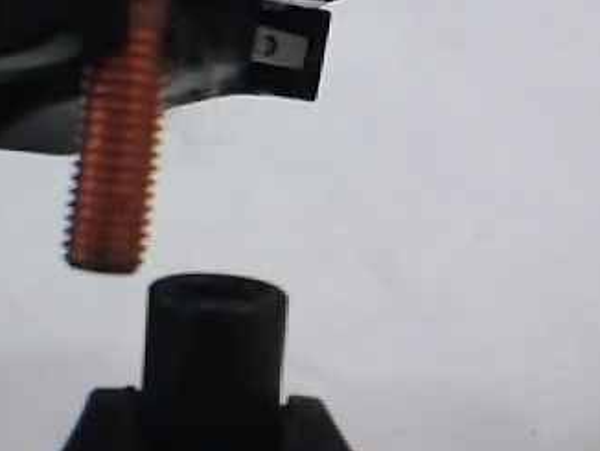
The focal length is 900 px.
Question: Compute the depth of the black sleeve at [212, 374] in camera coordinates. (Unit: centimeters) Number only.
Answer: 10.8

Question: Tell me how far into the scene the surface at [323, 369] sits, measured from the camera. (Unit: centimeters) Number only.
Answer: 35.1

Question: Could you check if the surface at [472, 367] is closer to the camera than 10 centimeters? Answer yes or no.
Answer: No

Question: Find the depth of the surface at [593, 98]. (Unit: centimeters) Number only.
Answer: 45.9

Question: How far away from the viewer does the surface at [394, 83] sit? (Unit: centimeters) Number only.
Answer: 52.4

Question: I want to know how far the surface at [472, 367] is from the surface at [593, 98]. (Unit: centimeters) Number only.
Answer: 18.6

